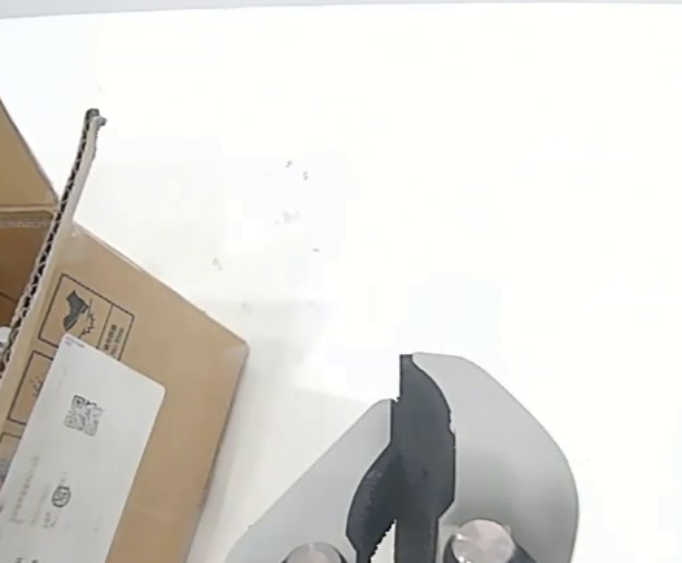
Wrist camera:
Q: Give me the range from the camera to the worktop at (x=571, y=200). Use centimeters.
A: It's roughly 38.2 centimeters from the lens.
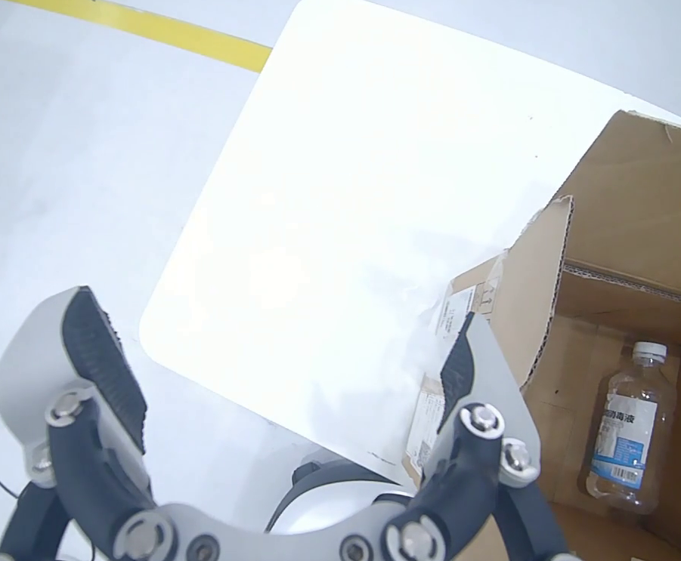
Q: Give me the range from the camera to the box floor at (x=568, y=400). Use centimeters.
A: It's roughly 45.9 centimeters from the lens.
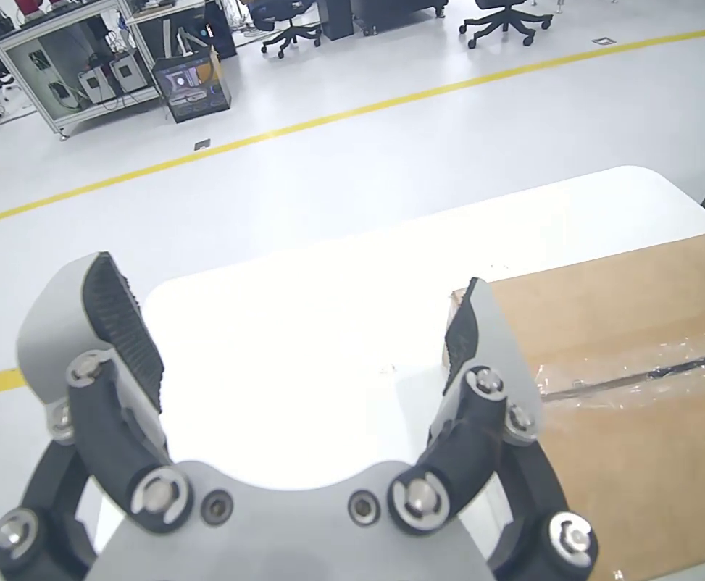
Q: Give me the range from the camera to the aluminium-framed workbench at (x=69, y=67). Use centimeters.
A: It's roughly 231.2 centimeters from the lens.
